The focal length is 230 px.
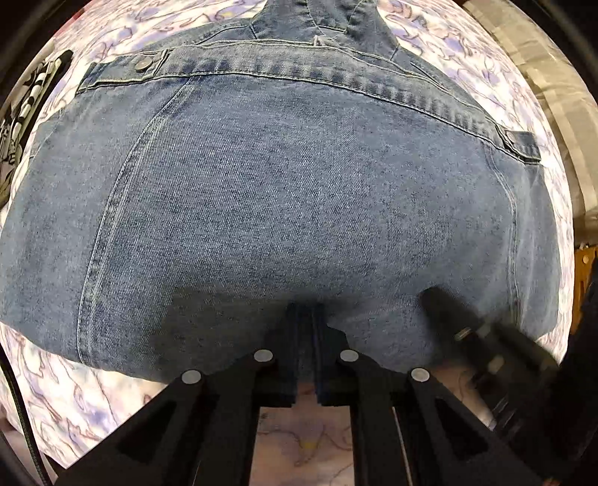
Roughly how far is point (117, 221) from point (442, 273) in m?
0.195

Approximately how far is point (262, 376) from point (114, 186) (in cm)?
12.3

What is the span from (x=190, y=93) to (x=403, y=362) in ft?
0.730

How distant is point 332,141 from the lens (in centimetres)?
11.8

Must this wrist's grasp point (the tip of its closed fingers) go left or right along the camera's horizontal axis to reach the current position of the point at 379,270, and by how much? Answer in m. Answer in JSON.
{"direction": "right", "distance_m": 0.044}

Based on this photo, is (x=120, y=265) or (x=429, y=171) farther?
(x=429, y=171)

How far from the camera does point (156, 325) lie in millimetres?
97

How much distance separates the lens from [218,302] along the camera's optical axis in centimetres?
10.3

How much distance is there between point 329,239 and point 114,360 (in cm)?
14.6

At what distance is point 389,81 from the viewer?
0.134m

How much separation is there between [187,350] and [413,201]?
15.0cm

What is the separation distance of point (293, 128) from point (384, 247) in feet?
0.271

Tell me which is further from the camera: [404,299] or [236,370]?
[404,299]

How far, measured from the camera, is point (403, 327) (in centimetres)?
12.3

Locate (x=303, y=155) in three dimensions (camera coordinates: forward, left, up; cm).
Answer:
(11.3, -0.3, 5.1)

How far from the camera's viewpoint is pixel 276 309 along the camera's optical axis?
108 mm

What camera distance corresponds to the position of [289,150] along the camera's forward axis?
112 mm

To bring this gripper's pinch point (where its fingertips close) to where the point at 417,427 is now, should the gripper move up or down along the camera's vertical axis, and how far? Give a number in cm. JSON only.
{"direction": "down", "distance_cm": 2.0}

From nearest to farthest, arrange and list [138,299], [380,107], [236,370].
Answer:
[236,370], [138,299], [380,107]

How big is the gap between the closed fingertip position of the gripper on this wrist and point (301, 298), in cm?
2.3

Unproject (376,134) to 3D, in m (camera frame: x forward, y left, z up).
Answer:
(0.126, -0.050, 0.075)

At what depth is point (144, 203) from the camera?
0.097 meters

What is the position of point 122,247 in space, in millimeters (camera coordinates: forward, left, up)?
(94, 92, 3)

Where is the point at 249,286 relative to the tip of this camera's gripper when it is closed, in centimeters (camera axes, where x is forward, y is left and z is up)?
(-2.5, 2.3, 1.9)

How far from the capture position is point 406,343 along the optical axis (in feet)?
0.406

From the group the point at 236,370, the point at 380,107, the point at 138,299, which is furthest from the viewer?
the point at 380,107
